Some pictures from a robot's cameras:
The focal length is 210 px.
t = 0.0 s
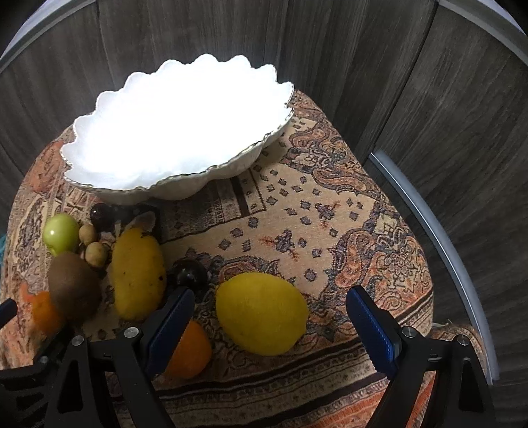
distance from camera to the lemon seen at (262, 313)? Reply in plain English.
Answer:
About 0.113 m.
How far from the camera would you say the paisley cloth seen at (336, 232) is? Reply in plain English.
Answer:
That's 0.195 m.
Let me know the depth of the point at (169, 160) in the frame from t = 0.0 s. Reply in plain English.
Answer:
Looks like 0.226 m.
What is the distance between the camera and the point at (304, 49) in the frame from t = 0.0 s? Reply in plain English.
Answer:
That's 0.391 m.
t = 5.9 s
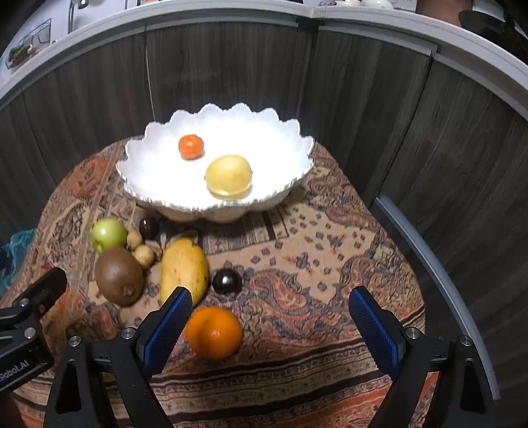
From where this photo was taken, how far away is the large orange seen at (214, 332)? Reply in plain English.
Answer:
About 0.143 m from the camera.
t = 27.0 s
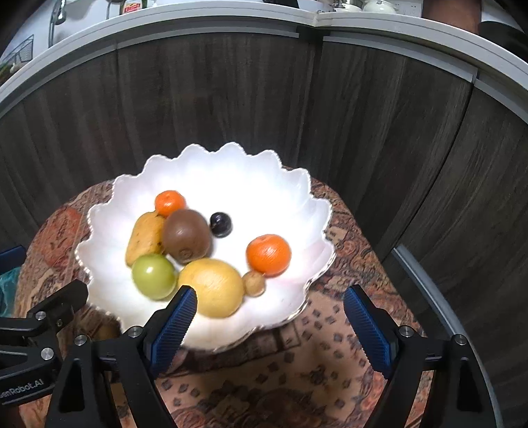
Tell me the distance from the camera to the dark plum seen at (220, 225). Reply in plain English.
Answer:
Roughly 0.254 m from the viewpoint.
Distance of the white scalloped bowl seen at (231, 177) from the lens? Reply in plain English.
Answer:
Its depth is about 0.314 m.
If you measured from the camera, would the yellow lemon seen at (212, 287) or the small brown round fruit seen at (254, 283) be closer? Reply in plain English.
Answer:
It's the yellow lemon.
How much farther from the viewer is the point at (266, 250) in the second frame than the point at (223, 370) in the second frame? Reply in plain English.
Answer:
Depth difference is 0.096 m.
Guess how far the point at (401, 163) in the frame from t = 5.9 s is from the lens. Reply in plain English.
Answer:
Approximately 0.346 m.
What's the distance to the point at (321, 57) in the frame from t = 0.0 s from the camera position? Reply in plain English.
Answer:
Around 0.362 m.
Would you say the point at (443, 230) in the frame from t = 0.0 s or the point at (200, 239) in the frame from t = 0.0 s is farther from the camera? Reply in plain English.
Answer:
The point at (443, 230) in the frame from t = 0.0 s, by depth.
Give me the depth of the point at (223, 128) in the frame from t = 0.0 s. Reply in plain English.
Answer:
Roughly 0.259 m from the viewpoint.
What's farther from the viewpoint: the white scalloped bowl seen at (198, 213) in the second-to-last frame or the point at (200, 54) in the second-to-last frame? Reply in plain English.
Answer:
The farther one is the point at (200, 54) in the second-to-last frame.
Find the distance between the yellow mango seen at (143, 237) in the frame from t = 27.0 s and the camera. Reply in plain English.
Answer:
Looks like 0.212 m.
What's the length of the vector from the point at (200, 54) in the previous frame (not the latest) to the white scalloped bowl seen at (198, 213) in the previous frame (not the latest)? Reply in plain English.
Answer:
It comes to 0.461 m.
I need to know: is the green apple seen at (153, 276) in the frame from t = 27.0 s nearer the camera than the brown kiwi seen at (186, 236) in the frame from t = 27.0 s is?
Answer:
Yes.
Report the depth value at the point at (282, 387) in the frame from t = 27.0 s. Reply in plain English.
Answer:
Roughly 0.146 m.
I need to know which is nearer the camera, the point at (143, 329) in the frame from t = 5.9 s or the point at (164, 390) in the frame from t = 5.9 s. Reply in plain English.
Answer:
The point at (143, 329) in the frame from t = 5.9 s is in front.
